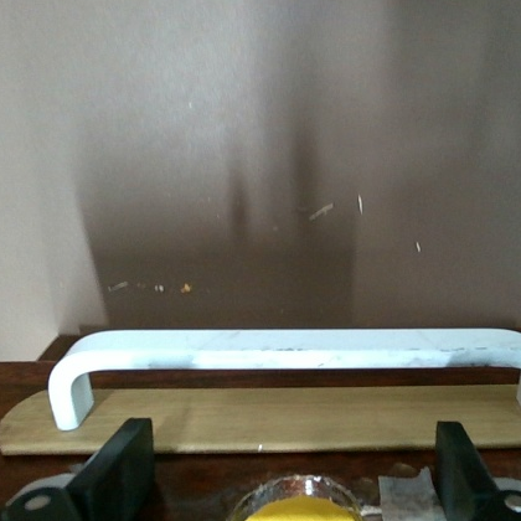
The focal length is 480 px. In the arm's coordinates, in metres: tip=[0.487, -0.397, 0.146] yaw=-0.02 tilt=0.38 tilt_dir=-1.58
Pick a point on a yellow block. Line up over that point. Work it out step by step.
Yellow block: at (295, 520)
Where the gripper would land: (296, 434)
Offset right in the image ≈ 0.002 m
Offset up in the image ≈ 0.002 m
Image right, in the arm's axes = (cos(yaw), sin(yaw)) = (cos(-0.02), sin(-0.02)) = (1.000, -0.020)
Image up, in the arm's axes = (-sin(yaw), cos(yaw)) = (0.020, 1.000)
Move = offset right × image right + offset up × image up = 0.002 × (1.000, -0.020) + 0.002 × (0.020, 1.000) = (0.002, 0.002) m
Goal = tip + move = (0.487, -0.397) + (0.002, 0.002) = (0.489, -0.395) m
Length of the move = √(0.002² + 0.002²) = 0.003 m
Lined up before the move (within 0.02 m)? 0.003 < 0.02, so yes
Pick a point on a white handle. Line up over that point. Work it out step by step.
White handle: at (117, 349)
Where the gripper would land: (296, 434)
Offset right in the image ≈ -0.063 m
Offset up in the image ≈ 0.023 m
Image right, in the arm's axes = (cos(yaw), sin(yaw)) = (cos(-0.02), sin(-0.02)) = (1.000, -0.020)
Image up, in the arm's axes = (-sin(yaw), cos(yaw)) = (0.020, 1.000)
Move = offset right × image right + offset up × image up = -0.063 × (1.000, -0.020) + 0.023 × (0.020, 1.000) = (-0.063, 0.024) m
Goal = tip + move = (0.487, -0.397) + (-0.063, 0.024) = (0.424, -0.373) m
Length of the move = √((-0.063)² + 0.024²) = 0.067 m
Lined up before the move (within 0.02 m)? 0.067 ≥ 0.02, so no
